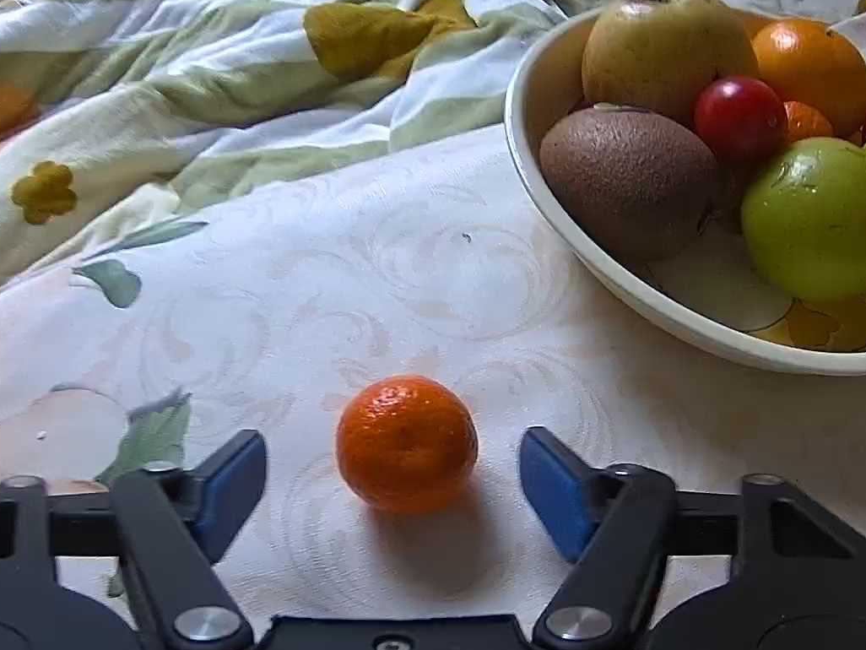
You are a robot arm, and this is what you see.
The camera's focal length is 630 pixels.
<question>Sliding a ruler held flat across the picture from its bottom edge upward, which of the tiny mandarin at column 403, row 435 or the green apple at column 816, row 214 does the ruler reach first? Answer in JSON.</question>
<answer>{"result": "the tiny mandarin"}</answer>
<question>In a y-up frame laid over the photo, is the y component of the offset vector from the green apple at column 816, row 214 toward the tiny mandarin at column 403, row 435 negative or positive? Answer in JSON.</question>
<answer>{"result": "negative"}</answer>
<question>If this photo were mirrored horizontally, which would appear on the right, the tiny mandarin at column 403, row 435 or the green apple at column 816, row 214? Answer in JSON.</question>
<answer>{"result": "the tiny mandarin"}</answer>
<question>In this photo, which edge of the tiny mandarin at column 403, row 435 faces toward the green apple at column 816, row 214: right or left? Answer in JSON.</question>
<answer>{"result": "right"}</answer>
